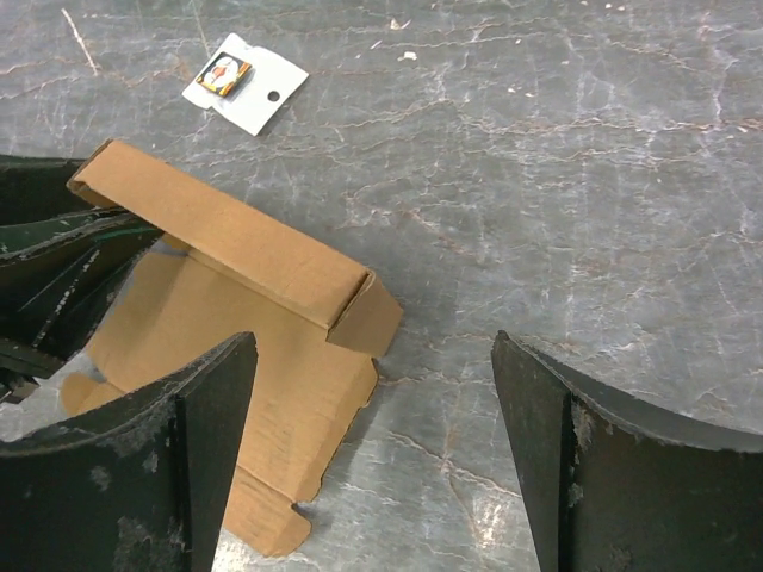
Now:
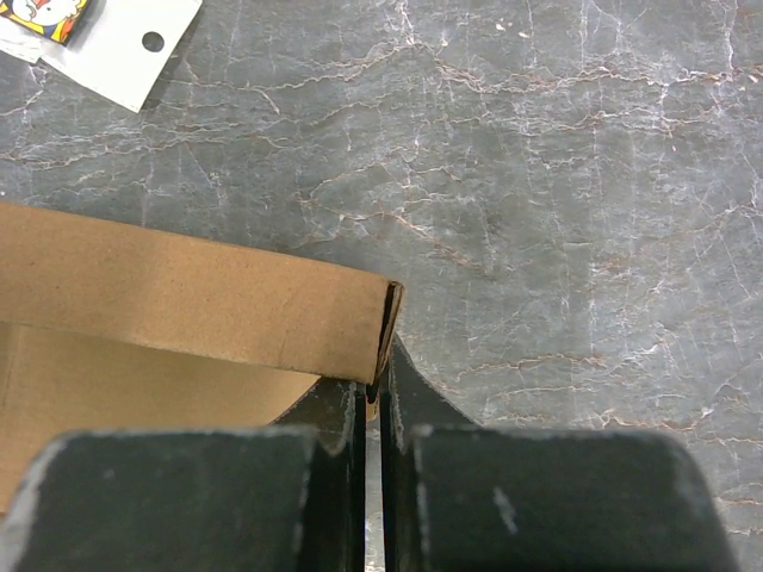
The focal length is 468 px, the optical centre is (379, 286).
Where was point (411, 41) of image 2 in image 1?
[442, 98]
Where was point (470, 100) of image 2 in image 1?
[481, 138]
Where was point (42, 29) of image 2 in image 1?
[215, 89]
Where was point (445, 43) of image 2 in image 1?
[467, 100]
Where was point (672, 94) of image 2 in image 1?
[659, 139]
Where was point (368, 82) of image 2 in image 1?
[407, 124]
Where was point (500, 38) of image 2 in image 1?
[510, 97]
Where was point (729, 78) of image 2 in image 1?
[716, 128]
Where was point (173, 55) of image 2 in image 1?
[284, 105]
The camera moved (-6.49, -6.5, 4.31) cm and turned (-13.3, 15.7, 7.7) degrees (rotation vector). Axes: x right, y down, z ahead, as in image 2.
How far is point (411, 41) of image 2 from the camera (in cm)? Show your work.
In image 1: (442, 98)
Lens distortion: small
With the camera's turn undone = (442, 98) rotated by (13.3, -15.7, -7.7) degrees = (275, -45)
Shift in x = 275 − 411 = -136 px
Pixels from centre = 275 − 379 = -104 px
Depth = (focal length × move right − pixels from centre × move ahead) ÷ shift = (468 × (-6.49) − (-104) × 4.31) ÷ (-136) = (-3037.32 − (-448.24)) ÷ (-136) = -2589.08 ÷ (-136) = 19.0 cm
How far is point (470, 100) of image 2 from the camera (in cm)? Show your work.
In image 1: (481, 138)
Lens distortion: small
With the camera's turn undone = (481, 138) rotated by (13.3, -15.7, -7.7) degrees = (325, 5)
Shift in x = 325 − 470 = -145 px
Pixels from centre = 325 − 379 = -54 px
Depth = (focal length × move right − pixels from centre × move ahead) ÷ shift = (468 × (-6.49) − (-54) × 4.31) ÷ (-145) = (-3037.32 − (-232.74)) ÷ (-145) = -2804.58 ÷ (-145) = 19.3 cm
